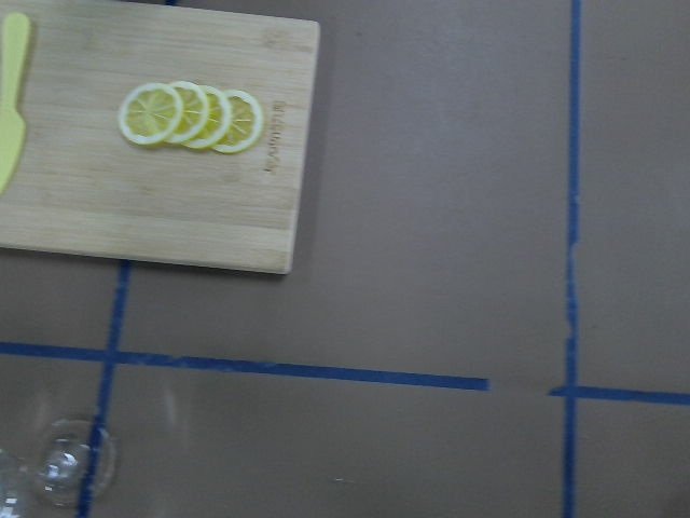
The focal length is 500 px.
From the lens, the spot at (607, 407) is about 432mm away.
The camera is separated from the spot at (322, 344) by 432mm.
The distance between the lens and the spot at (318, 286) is 441mm.
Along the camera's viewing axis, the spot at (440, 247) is 453mm out.
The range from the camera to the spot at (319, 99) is 475mm.
